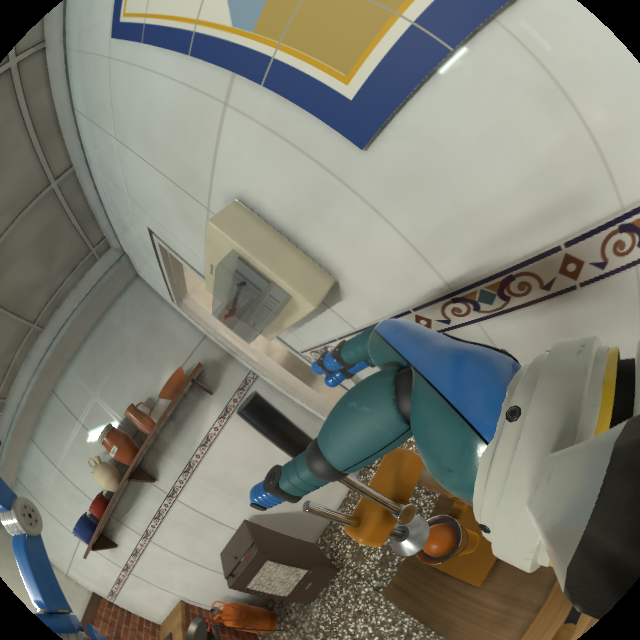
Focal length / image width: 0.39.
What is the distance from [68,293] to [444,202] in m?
1.873

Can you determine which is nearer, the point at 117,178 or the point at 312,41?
the point at 312,41

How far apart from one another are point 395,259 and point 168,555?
7.977 ft

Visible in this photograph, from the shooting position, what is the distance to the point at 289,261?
0.403 meters

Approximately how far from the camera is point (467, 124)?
0.147 m

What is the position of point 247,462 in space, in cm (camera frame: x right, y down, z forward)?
(-53.8, 105.7, 157.2)

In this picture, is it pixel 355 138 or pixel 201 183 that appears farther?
pixel 201 183

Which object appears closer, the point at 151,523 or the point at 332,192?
the point at 332,192

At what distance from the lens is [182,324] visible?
5.353 ft

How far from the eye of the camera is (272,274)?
38.8cm

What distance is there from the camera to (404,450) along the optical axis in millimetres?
288

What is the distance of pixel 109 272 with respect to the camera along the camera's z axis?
1.201 metres

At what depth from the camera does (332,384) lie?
20.7 cm

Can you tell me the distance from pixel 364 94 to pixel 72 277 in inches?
68.41

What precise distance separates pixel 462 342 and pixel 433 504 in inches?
66.95

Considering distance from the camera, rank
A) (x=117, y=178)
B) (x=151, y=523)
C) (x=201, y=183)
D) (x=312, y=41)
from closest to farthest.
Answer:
1. (x=312, y=41)
2. (x=201, y=183)
3. (x=117, y=178)
4. (x=151, y=523)

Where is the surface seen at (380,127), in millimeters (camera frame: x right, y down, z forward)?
(61, -194, 191)

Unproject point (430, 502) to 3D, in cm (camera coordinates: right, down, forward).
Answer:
(70.5, 116.5, 116.7)

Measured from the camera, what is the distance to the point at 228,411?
1.623 m

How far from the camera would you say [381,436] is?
0.077 m

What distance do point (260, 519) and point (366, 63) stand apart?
90.37 inches

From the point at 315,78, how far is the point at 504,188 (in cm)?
22.2

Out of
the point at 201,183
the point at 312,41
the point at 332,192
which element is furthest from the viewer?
the point at 201,183
